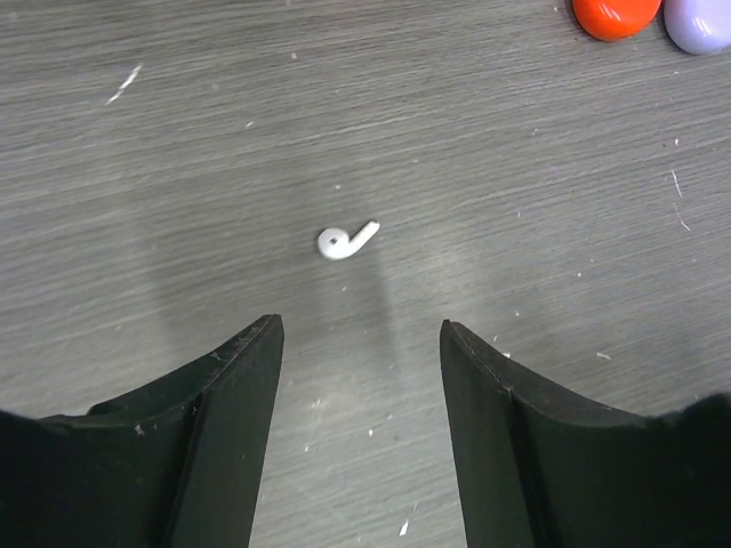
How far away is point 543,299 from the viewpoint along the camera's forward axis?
0.254 meters

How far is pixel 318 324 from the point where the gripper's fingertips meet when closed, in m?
0.087

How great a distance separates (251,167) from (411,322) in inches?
4.55

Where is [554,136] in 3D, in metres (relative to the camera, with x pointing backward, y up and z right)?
(-0.254, 0.079, 0.107)

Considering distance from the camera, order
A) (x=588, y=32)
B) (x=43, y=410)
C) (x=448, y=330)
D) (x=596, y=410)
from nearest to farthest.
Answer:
(x=596, y=410), (x=448, y=330), (x=43, y=410), (x=588, y=32)

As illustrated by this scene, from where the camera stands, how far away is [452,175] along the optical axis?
0.244 meters

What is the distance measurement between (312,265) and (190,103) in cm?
10.0

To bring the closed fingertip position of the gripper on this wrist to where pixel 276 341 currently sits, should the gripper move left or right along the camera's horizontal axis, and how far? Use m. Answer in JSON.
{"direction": "left", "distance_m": 0.026}

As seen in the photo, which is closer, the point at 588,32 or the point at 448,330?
the point at 448,330

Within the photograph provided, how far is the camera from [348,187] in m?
0.234

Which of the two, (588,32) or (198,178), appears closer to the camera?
(198,178)

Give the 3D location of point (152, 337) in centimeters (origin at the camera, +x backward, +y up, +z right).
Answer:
(-21.9, -3.0, -10.5)

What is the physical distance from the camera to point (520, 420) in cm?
7.3

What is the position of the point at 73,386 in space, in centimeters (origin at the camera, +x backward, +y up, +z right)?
(-21.3, -5.3, -14.1)

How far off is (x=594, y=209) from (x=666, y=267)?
0.060 meters

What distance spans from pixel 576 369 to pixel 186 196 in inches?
9.17

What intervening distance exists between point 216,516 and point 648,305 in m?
0.269

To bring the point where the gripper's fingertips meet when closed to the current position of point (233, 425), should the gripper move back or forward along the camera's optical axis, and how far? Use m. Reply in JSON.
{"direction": "back", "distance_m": 0.055}

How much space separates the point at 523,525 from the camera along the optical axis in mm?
75

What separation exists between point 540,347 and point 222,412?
8.29 inches

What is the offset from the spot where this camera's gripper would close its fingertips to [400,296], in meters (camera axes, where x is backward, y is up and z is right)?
(-0.090, 0.006, 0.021)

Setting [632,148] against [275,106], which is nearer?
[275,106]

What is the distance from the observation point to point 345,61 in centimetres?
23.3

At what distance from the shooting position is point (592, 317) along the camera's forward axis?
10.21 inches

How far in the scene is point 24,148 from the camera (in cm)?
20.8

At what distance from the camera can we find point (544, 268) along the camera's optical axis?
25.4cm

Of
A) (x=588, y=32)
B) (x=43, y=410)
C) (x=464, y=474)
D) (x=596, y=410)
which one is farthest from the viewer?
(x=588, y=32)
